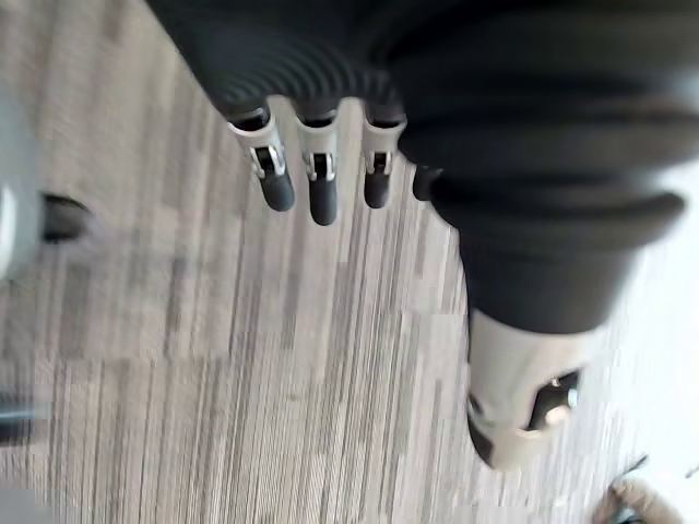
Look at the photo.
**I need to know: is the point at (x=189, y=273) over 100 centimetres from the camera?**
no

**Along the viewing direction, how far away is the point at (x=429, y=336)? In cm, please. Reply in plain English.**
The z-distance from the camera to the point at (x=429, y=336) is 83.9 centimetres.

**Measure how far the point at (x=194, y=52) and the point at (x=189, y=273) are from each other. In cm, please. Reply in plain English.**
Taking depth into account, the point at (x=194, y=52) and the point at (x=189, y=273) are 50.2 centimetres apart.

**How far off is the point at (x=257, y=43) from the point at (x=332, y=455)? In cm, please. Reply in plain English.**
The distance of the point at (x=332, y=455) from the point at (x=257, y=43) is about 78.4 centimetres.

